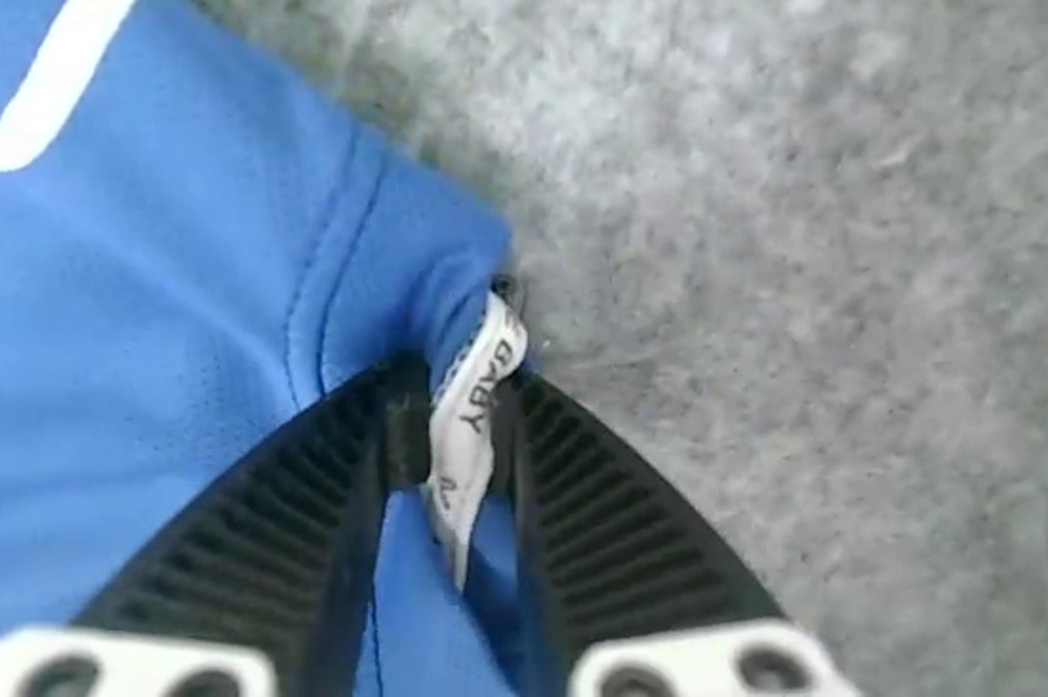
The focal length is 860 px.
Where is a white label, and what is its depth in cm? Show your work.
Position in the image: (477, 353)
Opposite edges: (437, 536), (501, 297)
Apparent span = √((501 - 437)² + (536 - 297)²) = 247 px
Real span ≈ 3.7 cm
Distance from the camera = focal length · real span / apparent span = 860 · 3.7 / 247 = 12.9 cm
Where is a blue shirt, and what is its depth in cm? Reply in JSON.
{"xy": [109, 353], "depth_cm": 12.3}
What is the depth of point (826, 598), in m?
0.151
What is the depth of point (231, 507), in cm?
9.6
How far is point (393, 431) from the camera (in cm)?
11.7
